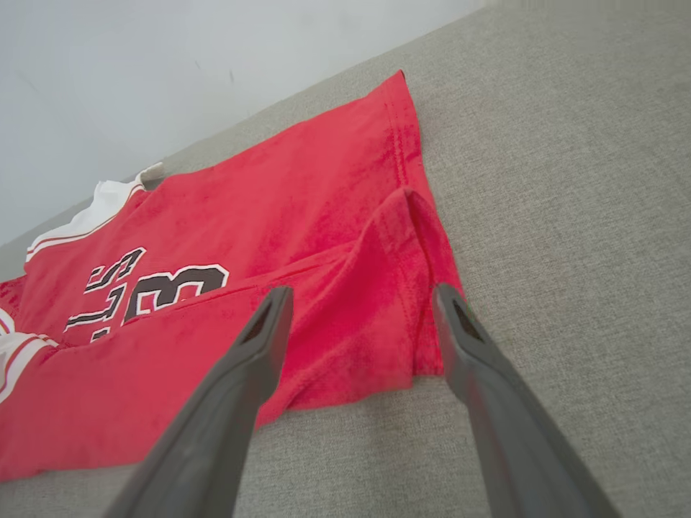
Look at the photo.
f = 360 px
<question>Quick one: depth of point 193,325? Roughly is fine.</question>
<answer>8 inches.</answer>
<question>Tell me how far into the scene point 301,47 sits, measured from the camera. Roughly is fine.</question>
<answer>20 inches.</answer>
<question>Give the depth of point 163,191 relative to the camera. Roughly is fine.</question>
<answer>12 inches.</answer>
